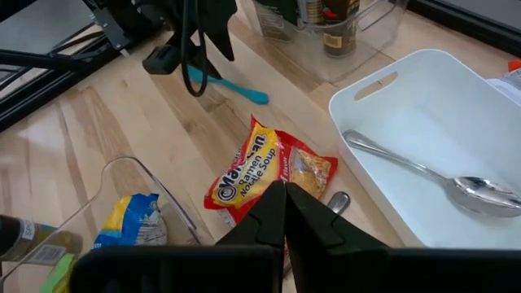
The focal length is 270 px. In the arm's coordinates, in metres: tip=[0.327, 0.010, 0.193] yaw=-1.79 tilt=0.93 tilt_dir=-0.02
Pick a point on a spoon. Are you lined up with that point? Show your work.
Spoon: at (476, 194)
Where the gripper would land if it went straight down: (321, 263)
Error right in the picture ≈ 0.158 m
Error up in the picture ≈ 0.055 m
Picture right, in the arm's axes = (cos(yaw), sin(yaw)) = (cos(-1.79), sin(-1.79)) = (-0.217, -0.976)
Picture up, in the arm's axes = (-sin(yaw), cos(yaw)) = (0.976, -0.217)
Move = error right × picture right + error up × picture up = 0.158 × (-0.217, -0.976) + 0.055 × (0.976, -0.217) = (0.019, -0.166) m
Target = tip + move = (0.327, 0.010) + (0.019, -0.166) = (0.346, -0.156) m
Length of the move = √(0.019² + (-0.166)²) = 0.167 m
Lined up (within 0.02 m)? 0.167 ≥ 0.02, so no
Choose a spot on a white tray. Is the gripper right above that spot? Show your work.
White tray: at (438, 116)
Where the gripper would land if it went straight down: (321, 263)
Error right in the picture ≈ 0.158 m
Error up in the picture ≈ 0.156 m
Picture right, in the arm's axes = (cos(yaw), sin(yaw)) = (cos(-1.79), sin(-1.79)) = (-0.217, -0.976)
Picture up, in the arm's axes = (-sin(yaw), cos(yaw)) = (0.976, -0.217)
Move = error right × picture right + error up × picture up = 0.158 × (-0.217, -0.976) + 0.156 × (0.976, -0.217) = (0.118, -0.188) m
Target = tip + move = (0.327, 0.010) + (0.118, -0.188) = (0.445, -0.178) m
Length of the move = √(0.118² + (-0.188)²) = 0.222 m
Lined up (within 0.02 m)? 0.222 ≥ 0.02, so no
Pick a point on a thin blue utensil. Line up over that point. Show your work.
Thin blue utensil: at (256, 96)
Where the gripper would land if it went straight down: (321, 263)
Error right in the picture ≈ -0.071 m
Error up in the picture ≈ 0.240 m
Picture right, in the arm's axes = (cos(yaw), sin(yaw)) = (cos(-1.79), sin(-1.79)) = (-0.217, -0.976)
Picture up, in the arm's axes = (-sin(yaw), cos(yaw)) = (0.976, -0.217)
Move = error right × picture right + error up × picture up = -0.071 × (-0.217, -0.976) + 0.240 × (0.976, -0.217) = (0.250, 0.017) m
Target = tip + move = (0.327, 0.010) + (0.250, 0.017) = (0.577, 0.027) m
Length of the move = √(0.250² + 0.017²) = 0.251 m
Lined up before the move (within 0.02 m)? 0.251 ≥ 0.02, so no
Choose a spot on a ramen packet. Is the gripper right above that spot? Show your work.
Ramen packet: at (273, 158)
Where the gripper would land if it went straight down: (321, 263)
Error right in the picture ≈ -0.035 m
Error up in the picture ≈ 0.099 m
Picture right, in the arm's axes = (cos(yaw), sin(yaw)) = (cos(-1.79), sin(-1.79)) = (-0.217, -0.976)
Picture up, in the arm's axes = (-sin(yaw), cos(yaw)) = (0.976, -0.217)
Move = error right × picture right + error up × picture up = -0.035 × (-0.217, -0.976) + 0.099 × (0.976, -0.217) = (0.104, 0.013) m
Target = tip + move = (0.327, 0.010) + (0.104, 0.013) = (0.431, 0.023) m
Length of the move = √(0.104² + 0.013²) = 0.105 m
Lined up (within 0.02 m)? 0.105 ≥ 0.02, so no
